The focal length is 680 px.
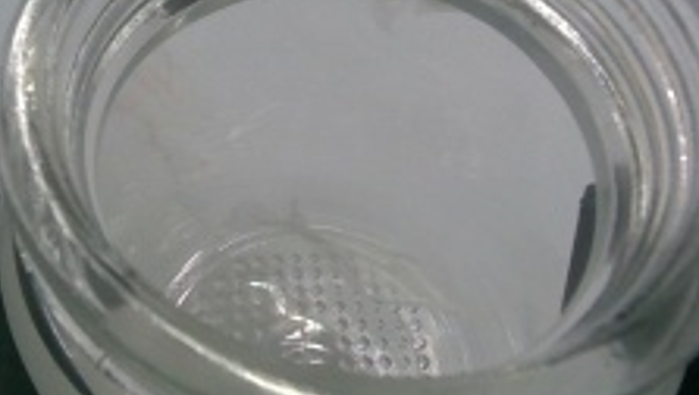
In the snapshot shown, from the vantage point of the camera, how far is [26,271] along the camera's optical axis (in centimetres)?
7.2

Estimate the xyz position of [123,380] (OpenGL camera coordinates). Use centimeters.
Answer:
(-2.4, -1.9, -6.9)

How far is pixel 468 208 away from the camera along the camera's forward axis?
22.3cm

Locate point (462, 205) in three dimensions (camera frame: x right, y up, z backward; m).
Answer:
(0.035, -0.002, -0.223)

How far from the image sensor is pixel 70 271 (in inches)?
2.76

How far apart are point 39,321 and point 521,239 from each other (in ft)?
0.560

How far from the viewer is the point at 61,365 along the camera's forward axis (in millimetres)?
72

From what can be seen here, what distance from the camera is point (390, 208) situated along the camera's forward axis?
0.214 m

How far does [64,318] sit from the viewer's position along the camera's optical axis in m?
0.071

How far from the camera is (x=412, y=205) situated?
21.8 centimetres

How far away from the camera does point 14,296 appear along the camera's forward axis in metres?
0.073

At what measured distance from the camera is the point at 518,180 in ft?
0.766

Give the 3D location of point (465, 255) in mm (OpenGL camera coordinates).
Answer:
(33, -17, -208)
